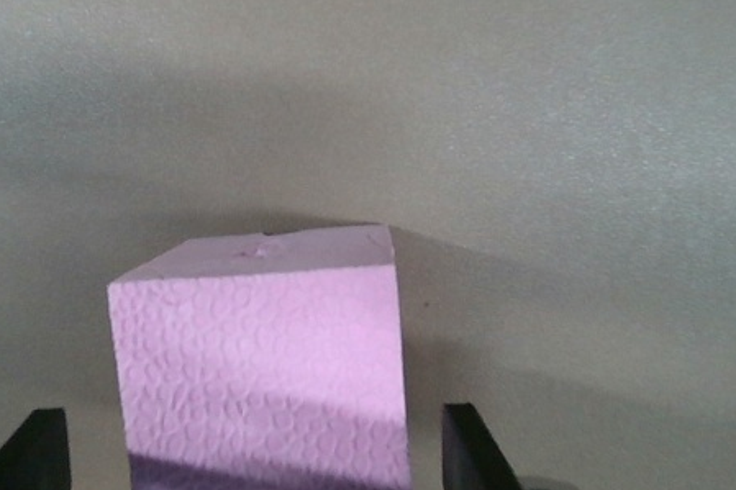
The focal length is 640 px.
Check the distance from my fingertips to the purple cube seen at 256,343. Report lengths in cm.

It's 4.4cm.

